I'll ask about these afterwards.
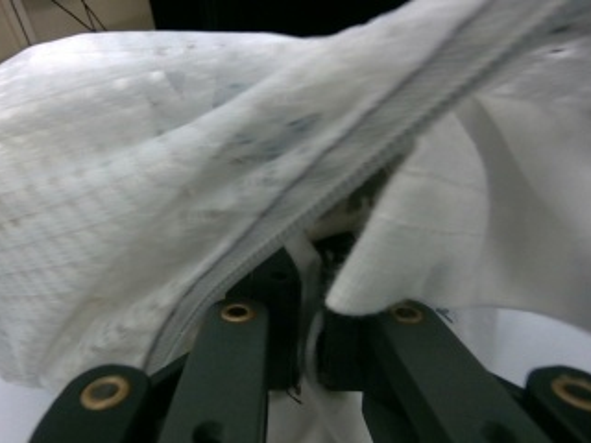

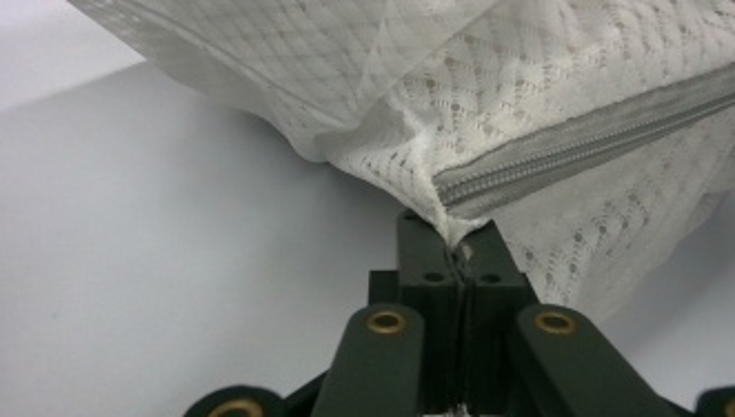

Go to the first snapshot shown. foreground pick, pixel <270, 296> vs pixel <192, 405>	Pixel <192, 405>
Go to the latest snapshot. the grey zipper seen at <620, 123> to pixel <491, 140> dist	3 cm
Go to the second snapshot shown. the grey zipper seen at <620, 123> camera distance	11 cm
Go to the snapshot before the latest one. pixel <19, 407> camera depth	20 cm
